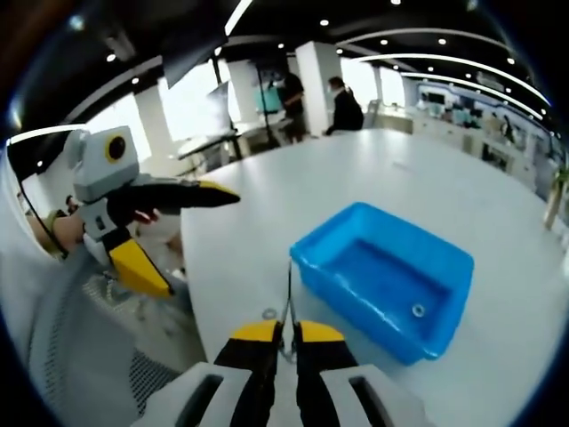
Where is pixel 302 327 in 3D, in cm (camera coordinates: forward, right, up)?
(9.0, 0.8, -5.2)

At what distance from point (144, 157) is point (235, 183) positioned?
3.913 m

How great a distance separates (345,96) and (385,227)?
71.35 inches

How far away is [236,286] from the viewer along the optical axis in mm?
222

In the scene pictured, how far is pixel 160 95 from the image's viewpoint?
7.859ft

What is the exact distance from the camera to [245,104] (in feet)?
10.777

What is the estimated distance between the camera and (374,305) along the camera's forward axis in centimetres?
16.9

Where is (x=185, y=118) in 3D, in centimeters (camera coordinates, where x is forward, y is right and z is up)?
(290.7, -202.3, 219.2)

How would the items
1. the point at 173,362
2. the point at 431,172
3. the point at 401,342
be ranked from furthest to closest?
1. the point at 431,172
2. the point at 173,362
3. the point at 401,342

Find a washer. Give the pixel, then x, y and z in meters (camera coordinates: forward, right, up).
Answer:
(268, 313), at (0.186, -0.019, -0.091)

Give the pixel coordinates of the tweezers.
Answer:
[286, 298]

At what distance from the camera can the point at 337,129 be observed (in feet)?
5.327

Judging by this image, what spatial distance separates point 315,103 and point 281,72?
2.234 m

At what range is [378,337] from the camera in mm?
130

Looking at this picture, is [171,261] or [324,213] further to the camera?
[171,261]

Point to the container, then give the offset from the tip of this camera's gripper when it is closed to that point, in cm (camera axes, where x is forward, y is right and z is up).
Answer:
(382, 277), offset (6.7, 10.6, 0.6)

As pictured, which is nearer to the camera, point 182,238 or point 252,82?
point 182,238

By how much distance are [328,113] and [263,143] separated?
1749 millimetres

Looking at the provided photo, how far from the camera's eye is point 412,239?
0.182m

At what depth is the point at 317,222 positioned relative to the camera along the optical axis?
30.1 centimetres
